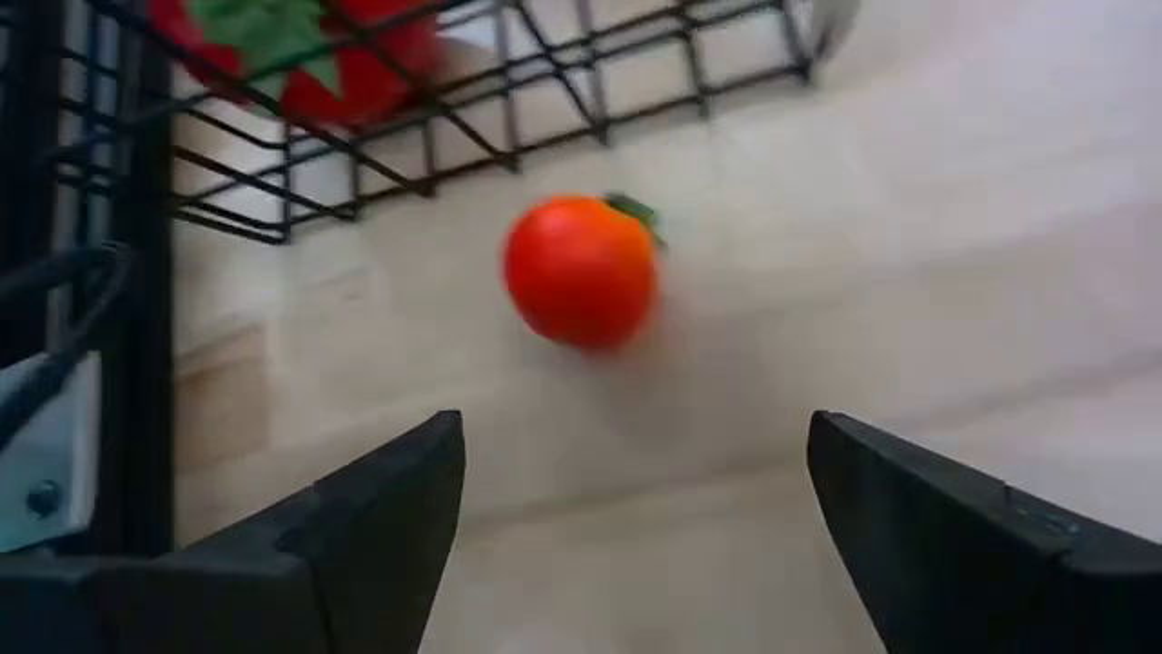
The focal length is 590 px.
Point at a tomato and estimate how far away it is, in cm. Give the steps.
Pixel: (578, 247)
Edges: (505, 273), (656, 273)
Apparent size = 656 - 505 = 151 px
Physical size ~ 3.2 cm
Depth = focal length * physical size / apparent size = 590 * 3.2 / 151 = 12.5 cm
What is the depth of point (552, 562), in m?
0.133
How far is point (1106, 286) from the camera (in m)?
0.115
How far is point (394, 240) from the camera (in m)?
0.165
